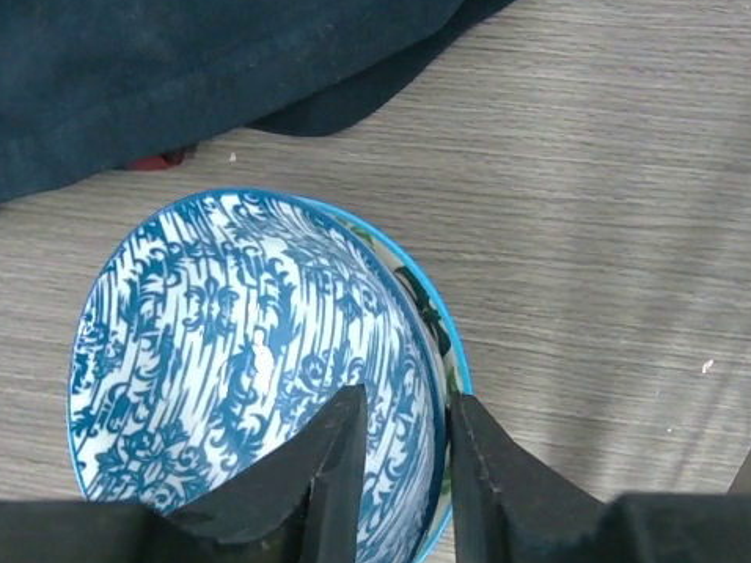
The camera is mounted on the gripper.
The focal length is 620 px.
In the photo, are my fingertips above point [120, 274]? No.
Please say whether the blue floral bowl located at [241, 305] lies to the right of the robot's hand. No.
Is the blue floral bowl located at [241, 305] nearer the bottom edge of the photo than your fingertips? No.
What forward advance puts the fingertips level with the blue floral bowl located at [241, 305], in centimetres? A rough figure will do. 5 centimetres.
